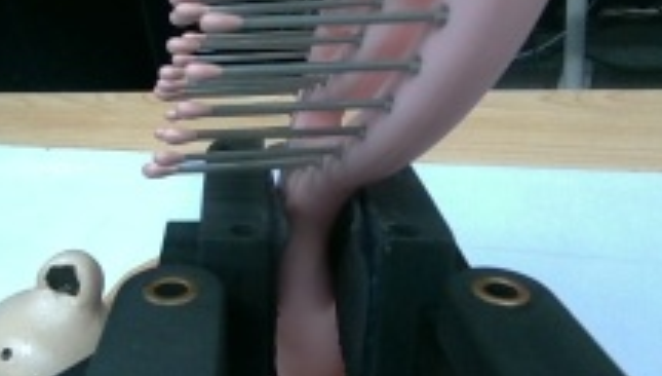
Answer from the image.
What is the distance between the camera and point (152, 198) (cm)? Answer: 30.1 centimetres
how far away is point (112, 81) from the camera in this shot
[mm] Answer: 1361 millimetres
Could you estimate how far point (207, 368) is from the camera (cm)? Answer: 6.1 centimetres
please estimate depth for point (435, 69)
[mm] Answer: 78 millimetres
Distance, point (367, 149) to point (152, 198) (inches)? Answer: 9.1 inches
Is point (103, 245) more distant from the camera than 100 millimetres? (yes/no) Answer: Yes
